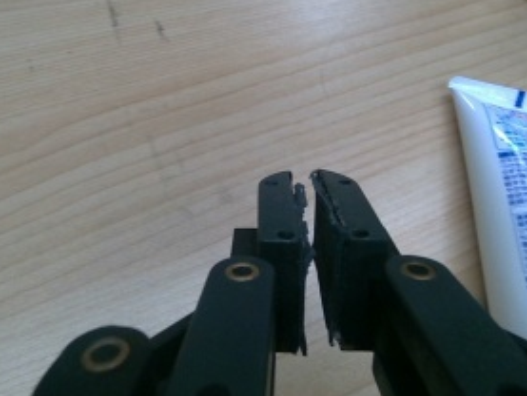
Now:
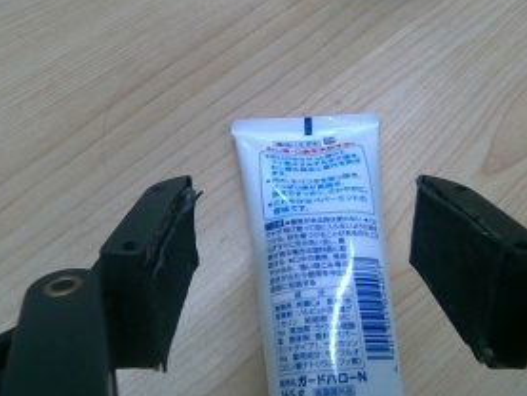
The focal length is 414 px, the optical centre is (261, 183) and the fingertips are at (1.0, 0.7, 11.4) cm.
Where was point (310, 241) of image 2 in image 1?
out of view
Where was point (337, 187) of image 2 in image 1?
out of view
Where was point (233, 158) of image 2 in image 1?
[443, 109]
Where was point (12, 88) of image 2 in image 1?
[245, 8]
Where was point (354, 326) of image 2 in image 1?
out of view
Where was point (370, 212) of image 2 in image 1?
out of view
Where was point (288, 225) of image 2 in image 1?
[525, 156]
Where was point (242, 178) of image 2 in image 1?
[459, 122]
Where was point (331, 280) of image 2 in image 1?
out of view
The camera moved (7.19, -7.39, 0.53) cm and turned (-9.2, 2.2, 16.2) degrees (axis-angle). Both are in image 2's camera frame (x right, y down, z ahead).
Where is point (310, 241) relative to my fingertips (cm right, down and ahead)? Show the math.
In image 1: out of view, so can't triangulate
Depth by eye ≈ 13.9 cm
Right of the camera = (x - centre x) · depth / focal length = (310 - 261) · 13.9 / 414 = 1.6 cm
Down from the camera = (y - centre y) · depth / focal length = (241 - 183) · 13.9 / 414 = 1.9 cm
From the fingertips = (right, down, depth) - fingertips = (1.6, 1.9, 13.9) - (1.0, 0.7, 11.4) = (0.6, 1.2, 2.5) cm
If I closed now, would that point be between the fingertips? no
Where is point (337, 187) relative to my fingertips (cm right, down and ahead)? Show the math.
In image 1: out of view, so can't triangulate
Depth by eye ≈ 15.1 cm
Right of the camera = (x - centre x) · depth / focal length = (337 - 261) · 15.1 / 414 = 2.8 cm
Down from the camera = (y - centre y) · depth / focal length = (187 - 183) · 15.1 / 414 = 0.1 cm
From the fingertips = (right, down, depth) - fingertips = (2.8, 0.1, 15.1) - (1.0, 0.7, 11.4) = (1.8, -0.6, 3.7) cm
If I closed now, would that point be between the fingertips? no
